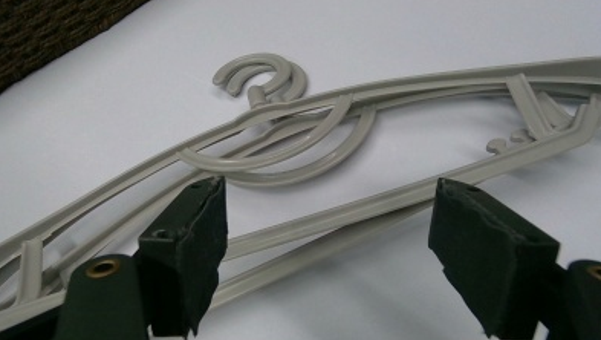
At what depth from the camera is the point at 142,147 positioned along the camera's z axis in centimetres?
25.7

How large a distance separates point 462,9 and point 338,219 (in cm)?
23.5

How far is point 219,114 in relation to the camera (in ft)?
0.866

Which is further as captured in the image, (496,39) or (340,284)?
(496,39)

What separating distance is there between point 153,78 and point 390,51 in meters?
0.212

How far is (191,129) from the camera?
26.0 cm

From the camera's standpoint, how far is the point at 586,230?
0.171m

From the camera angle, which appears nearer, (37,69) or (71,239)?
(71,239)

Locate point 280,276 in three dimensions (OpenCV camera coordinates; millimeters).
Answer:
(-10, 54, 169)

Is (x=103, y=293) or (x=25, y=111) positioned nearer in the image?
(x=103, y=293)

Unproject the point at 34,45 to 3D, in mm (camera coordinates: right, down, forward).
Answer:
(-264, -124, 325)

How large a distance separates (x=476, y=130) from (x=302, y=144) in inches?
4.46

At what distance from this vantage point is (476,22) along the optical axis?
27.4cm

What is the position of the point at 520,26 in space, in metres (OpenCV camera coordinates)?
(0.173, -0.112, 0.262)

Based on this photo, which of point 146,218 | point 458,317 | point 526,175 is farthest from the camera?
point 146,218

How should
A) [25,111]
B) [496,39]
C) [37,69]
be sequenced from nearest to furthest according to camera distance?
[496,39]
[25,111]
[37,69]

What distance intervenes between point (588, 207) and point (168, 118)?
284 millimetres

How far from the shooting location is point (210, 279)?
0.084 m

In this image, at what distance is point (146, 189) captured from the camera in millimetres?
234

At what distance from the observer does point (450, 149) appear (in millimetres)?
212

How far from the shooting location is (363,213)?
0.165 metres

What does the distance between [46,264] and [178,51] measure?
0.214m
